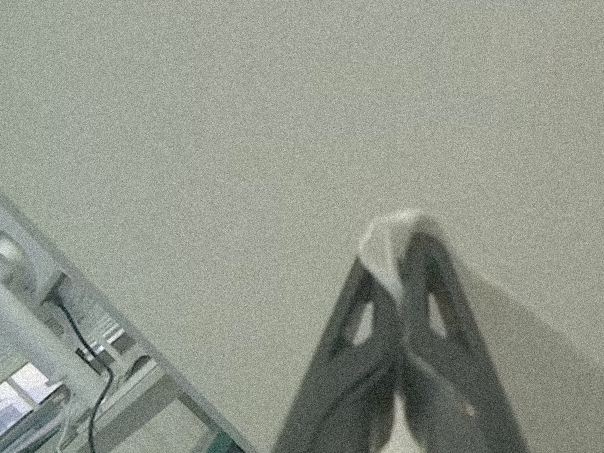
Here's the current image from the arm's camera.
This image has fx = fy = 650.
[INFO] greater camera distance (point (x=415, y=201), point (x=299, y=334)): Point (x=299, y=334)
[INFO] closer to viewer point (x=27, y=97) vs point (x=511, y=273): Point (x=511, y=273)
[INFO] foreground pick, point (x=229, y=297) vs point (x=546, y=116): Point (x=546, y=116)
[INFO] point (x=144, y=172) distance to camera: 0.795 meters
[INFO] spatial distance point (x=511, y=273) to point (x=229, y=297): 0.349 meters
